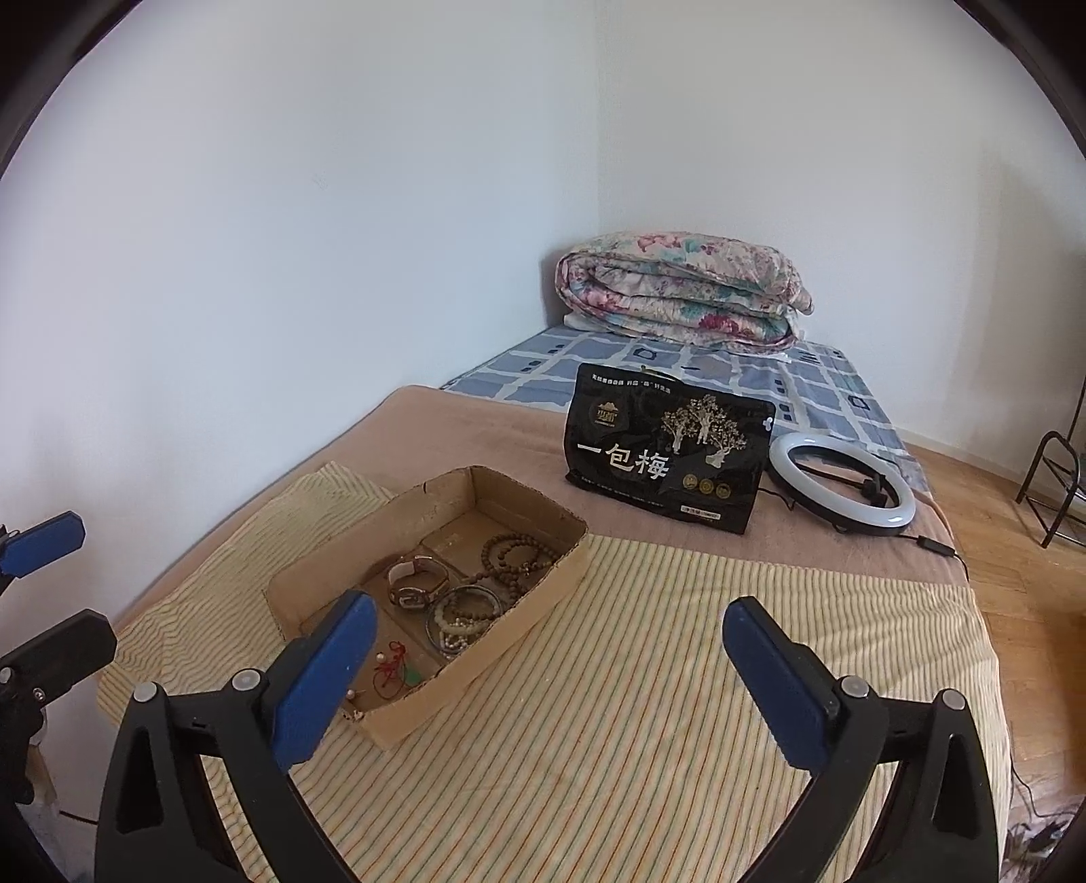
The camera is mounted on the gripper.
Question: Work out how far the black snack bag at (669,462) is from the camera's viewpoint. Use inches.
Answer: 18.0 in

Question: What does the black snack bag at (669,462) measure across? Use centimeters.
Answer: 15.3 cm

